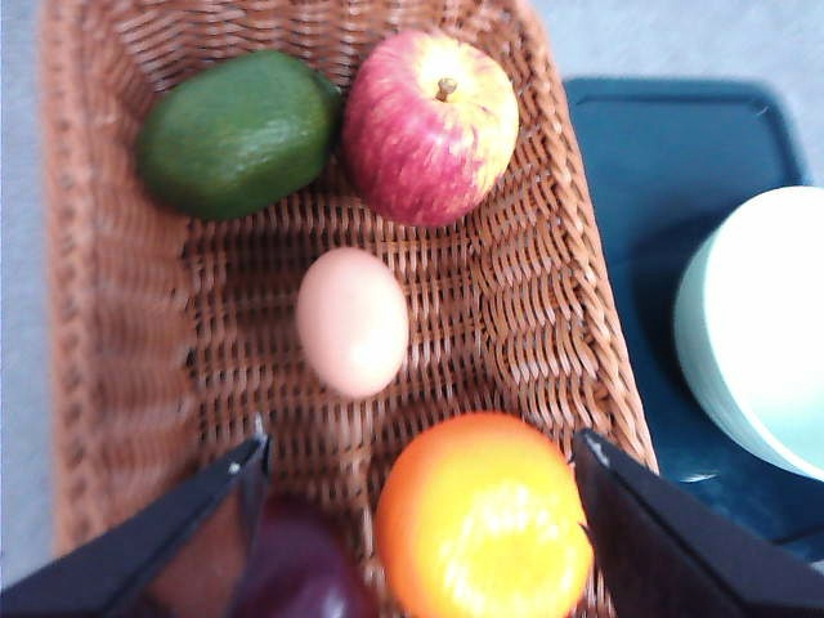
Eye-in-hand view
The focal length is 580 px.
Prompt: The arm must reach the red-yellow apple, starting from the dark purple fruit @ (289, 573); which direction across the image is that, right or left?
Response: right

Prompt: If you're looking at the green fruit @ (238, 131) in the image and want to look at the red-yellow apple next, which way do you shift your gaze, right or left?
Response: right

